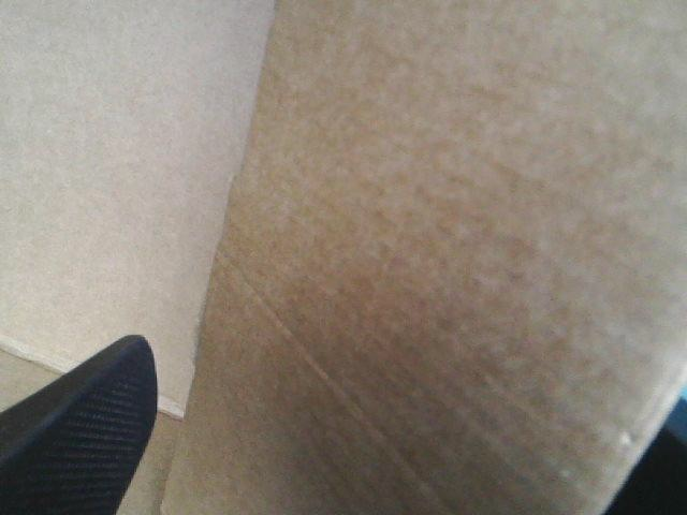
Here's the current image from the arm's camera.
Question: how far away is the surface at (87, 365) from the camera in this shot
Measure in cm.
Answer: 10 centimeters

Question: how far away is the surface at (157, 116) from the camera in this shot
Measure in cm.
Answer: 19 centimeters

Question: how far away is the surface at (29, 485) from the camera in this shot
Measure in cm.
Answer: 8 centimeters

